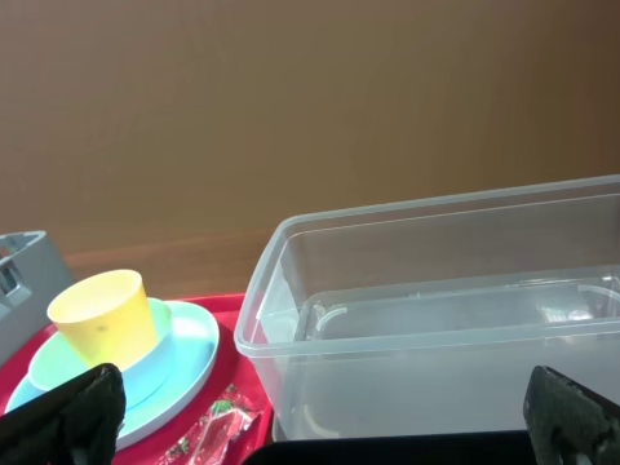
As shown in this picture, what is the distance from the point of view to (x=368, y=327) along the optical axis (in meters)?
0.39

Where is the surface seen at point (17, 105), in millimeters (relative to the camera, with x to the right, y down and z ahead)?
(-428, -186, 623)

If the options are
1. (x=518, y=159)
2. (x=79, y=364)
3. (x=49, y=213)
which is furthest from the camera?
(x=49, y=213)

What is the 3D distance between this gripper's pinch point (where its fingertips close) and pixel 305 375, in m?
0.17

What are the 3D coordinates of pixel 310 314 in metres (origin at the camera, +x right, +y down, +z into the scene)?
(0.001, 0.081, 0.416)

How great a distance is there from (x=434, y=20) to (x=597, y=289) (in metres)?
0.36

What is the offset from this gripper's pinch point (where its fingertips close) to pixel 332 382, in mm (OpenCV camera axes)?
(11, 59, 165)

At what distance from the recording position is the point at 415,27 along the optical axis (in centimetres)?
51.0

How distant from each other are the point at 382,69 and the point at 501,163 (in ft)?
0.69

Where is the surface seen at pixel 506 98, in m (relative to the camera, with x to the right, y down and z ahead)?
(0.256, -0.173, 0.533)

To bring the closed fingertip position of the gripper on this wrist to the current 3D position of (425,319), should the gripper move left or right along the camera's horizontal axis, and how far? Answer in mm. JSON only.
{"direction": "right", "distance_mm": 105}

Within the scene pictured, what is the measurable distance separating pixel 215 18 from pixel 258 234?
0.29 meters

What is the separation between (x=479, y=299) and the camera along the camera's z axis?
39.4 cm

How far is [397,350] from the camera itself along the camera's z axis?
0.23 meters

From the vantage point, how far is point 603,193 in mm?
344

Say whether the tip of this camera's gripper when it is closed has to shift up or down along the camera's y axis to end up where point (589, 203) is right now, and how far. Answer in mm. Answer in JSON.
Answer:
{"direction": "up", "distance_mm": 60}

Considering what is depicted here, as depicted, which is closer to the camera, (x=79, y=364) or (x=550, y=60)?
(x=79, y=364)

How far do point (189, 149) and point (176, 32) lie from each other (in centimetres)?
15.5

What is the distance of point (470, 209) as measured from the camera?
378 mm

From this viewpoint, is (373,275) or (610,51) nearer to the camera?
(373,275)

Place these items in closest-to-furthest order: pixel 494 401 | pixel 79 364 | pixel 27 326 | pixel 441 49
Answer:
pixel 494 401 → pixel 79 364 → pixel 27 326 → pixel 441 49

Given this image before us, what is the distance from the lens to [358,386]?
25.9 centimetres

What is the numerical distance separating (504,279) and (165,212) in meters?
0.50

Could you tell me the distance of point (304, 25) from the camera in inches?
20.68

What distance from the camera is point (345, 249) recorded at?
0.41 meters

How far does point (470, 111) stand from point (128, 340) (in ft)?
1.58

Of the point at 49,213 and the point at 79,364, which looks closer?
the point at 79,364
